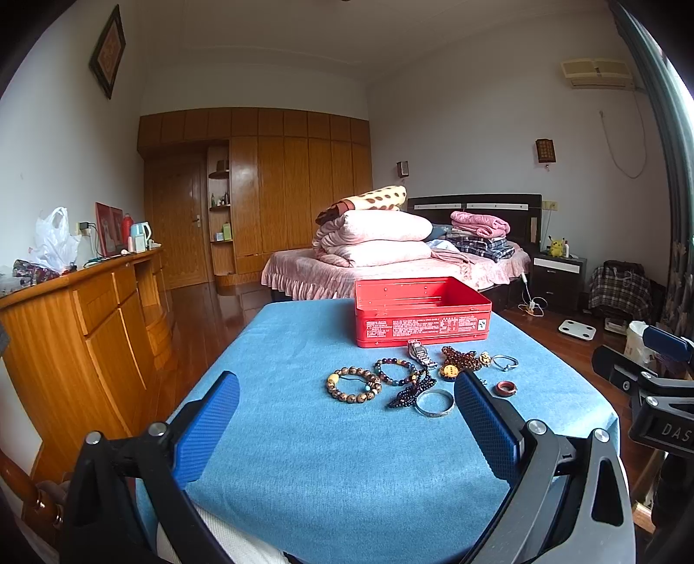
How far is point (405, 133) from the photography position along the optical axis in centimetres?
327.3

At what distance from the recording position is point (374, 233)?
1445mm

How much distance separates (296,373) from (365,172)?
13.926 ft

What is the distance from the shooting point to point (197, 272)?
138.42 inches

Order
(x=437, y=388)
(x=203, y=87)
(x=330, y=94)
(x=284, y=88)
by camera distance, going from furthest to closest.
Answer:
(x=330, y=94) > (x=284, y=88) > (x=203, y=87) > (x=437, y=388)

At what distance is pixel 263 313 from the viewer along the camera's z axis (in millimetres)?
641

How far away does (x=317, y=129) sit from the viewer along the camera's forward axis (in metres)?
3.44

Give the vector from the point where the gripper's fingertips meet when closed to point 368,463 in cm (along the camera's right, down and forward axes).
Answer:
(2.0, 12.1, 8.2)

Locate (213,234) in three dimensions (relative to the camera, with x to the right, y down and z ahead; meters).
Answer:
(-1.867, -0.849, 3.326)

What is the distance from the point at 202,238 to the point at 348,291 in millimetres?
3124

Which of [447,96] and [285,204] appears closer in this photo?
[447,96]

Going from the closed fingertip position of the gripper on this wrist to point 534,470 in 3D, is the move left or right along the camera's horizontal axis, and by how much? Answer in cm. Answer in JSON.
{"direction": "right", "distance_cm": 4.8}

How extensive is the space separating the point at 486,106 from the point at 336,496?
11.156ft

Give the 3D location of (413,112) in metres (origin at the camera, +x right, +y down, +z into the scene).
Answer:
(0.941, -2.587, 3.036)

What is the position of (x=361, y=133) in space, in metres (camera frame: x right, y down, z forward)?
(0.232, -2.670, 3.806)

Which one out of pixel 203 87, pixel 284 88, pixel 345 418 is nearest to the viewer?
pixel 345 418

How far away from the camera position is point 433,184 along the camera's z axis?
3.10 m

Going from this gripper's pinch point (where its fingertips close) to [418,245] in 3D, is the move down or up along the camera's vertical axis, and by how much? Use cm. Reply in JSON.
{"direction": "up", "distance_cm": 36.0}

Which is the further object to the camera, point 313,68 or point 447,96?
point 313,68

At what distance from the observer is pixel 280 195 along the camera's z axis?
11.321 ft

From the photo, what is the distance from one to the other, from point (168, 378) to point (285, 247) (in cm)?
267.9

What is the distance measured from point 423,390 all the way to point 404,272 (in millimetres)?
1099

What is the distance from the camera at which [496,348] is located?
15.69 inches

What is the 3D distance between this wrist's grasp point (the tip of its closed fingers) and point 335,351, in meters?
0.32

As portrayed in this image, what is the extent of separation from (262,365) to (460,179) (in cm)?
313.8

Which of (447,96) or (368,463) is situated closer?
(368,463)

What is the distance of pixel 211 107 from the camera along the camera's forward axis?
261.4 cm
